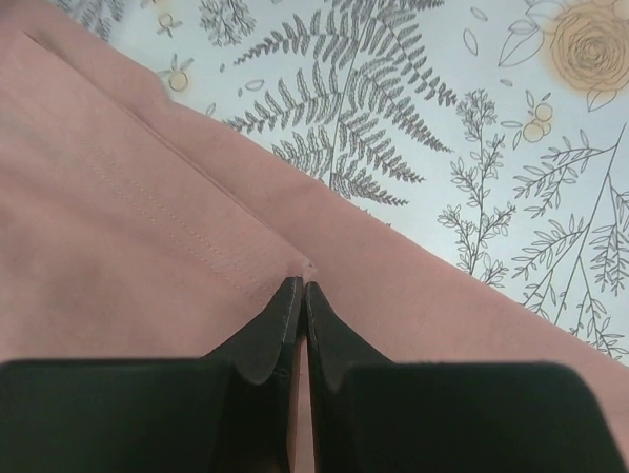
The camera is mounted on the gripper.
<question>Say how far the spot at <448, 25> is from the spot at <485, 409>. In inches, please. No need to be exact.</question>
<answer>About 8in.</answer>
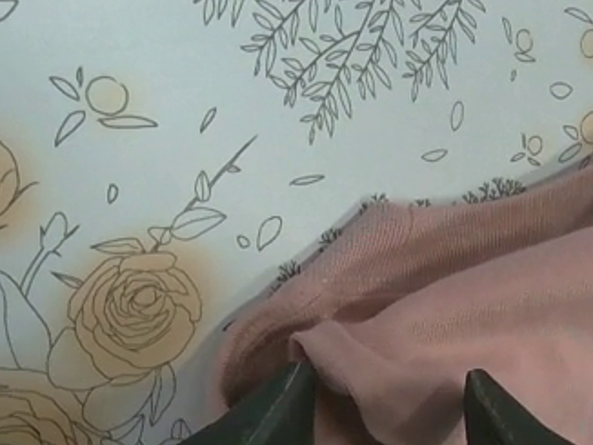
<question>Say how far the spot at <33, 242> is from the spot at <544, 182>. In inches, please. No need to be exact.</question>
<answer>About 5in.</answer>
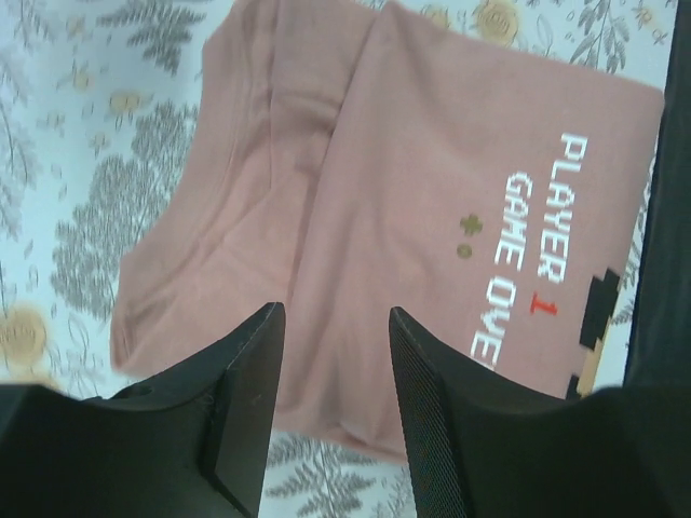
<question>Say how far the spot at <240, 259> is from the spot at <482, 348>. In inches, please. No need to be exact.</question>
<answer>About 5in.</answer>
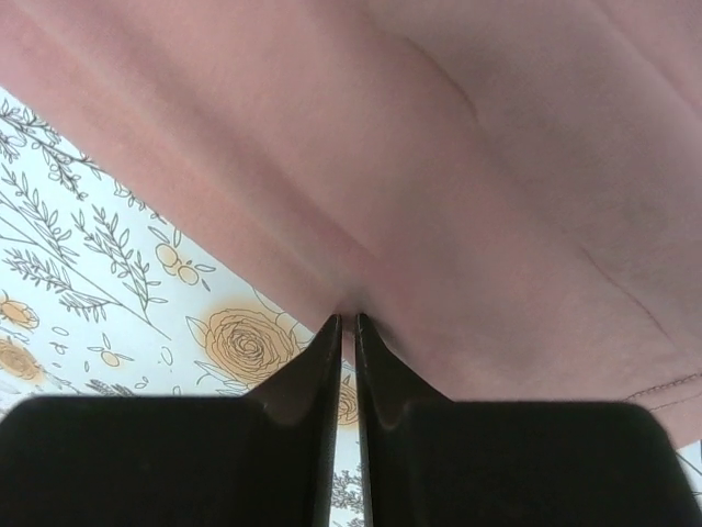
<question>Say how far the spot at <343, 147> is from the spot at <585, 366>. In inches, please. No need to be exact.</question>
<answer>About 4in.</answer>
